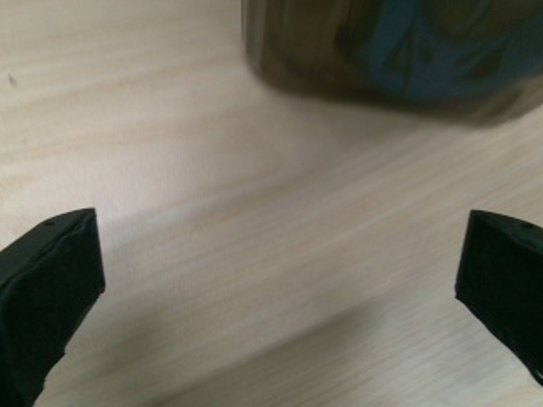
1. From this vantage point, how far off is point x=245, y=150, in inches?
5.4 in
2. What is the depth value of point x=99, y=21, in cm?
14.8 cm
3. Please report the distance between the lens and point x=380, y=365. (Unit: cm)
11.5 cm
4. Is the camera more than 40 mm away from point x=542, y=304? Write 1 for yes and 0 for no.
1
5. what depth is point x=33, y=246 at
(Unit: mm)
66 mm
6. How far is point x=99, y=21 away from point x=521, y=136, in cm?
18.2 cm
